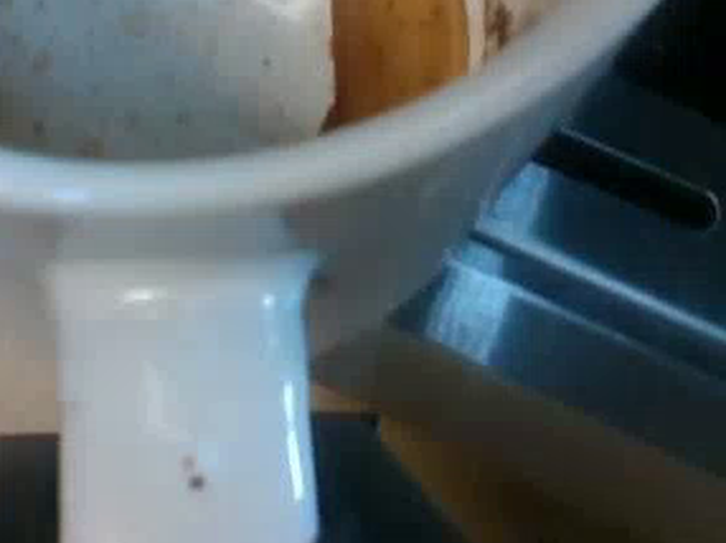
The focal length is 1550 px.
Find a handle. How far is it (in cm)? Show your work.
Pixel: (184, 488)
Edge pixels: (61, 514), (315, 509)
Apparent size = √((315 − 61)² + (514 − 509)²) = 254 px
Physical size ≈ 1.5 cm
Distance from the camera = focal length × physical size ÷ apparent size = 1550 × 1.5 ÷ 254 = 9.2 cm
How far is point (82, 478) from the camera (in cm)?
9.3
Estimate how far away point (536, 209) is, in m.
0.195
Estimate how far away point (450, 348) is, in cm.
19.6
